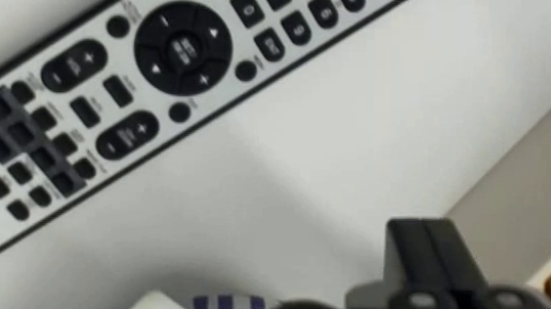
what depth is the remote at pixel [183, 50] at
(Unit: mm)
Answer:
About 235 mm
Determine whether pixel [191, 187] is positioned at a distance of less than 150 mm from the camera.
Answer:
No
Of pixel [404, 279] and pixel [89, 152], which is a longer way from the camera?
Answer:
Pixel [89, 152]
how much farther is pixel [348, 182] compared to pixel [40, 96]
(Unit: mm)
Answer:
About 50 mm
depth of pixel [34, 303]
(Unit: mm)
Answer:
About 282 mm
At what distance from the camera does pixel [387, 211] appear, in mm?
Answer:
About 292 mm
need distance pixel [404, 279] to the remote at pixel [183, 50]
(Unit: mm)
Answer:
About 121 mm
